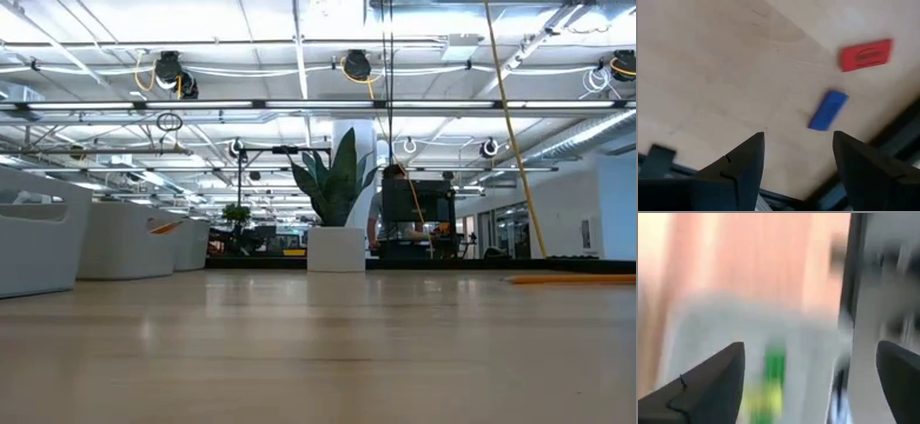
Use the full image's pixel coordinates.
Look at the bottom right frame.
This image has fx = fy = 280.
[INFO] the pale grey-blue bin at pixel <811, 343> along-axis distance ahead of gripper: 172 millimetres
